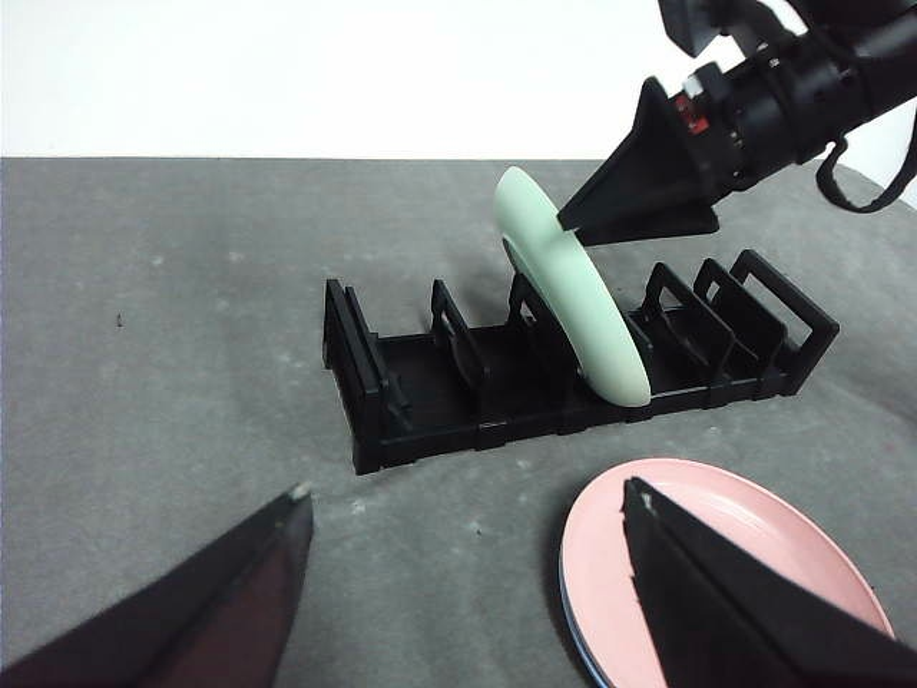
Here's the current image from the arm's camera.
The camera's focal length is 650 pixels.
Operator: What advance is still needed to bring the fingertips level with the pink plate at (752, 516)?
Robot: About 0.277 m.
Operator: how far is the black rack at (450, 387) away from the gripper tips
Robot: About 0.387 m.
Operator: For alignment with the pink plate at (752, 516), what lateral step should the arm take?
Robot: Right: 0.195 m.
